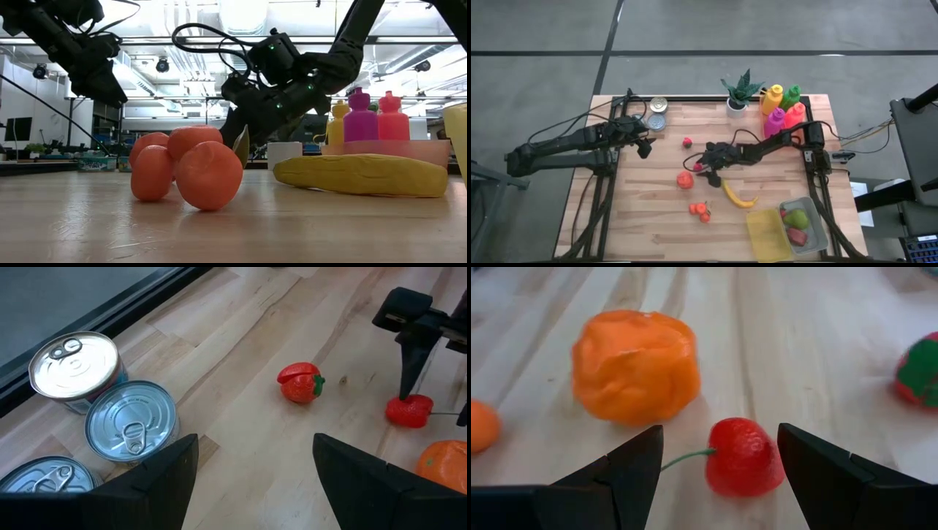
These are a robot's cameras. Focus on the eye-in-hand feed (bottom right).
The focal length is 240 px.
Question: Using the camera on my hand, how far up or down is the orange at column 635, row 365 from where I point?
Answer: 2.9 cm up.

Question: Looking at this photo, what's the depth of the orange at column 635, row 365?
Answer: 11.5 cm.

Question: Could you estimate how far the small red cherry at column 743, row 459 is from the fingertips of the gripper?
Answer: 1.2 cm.

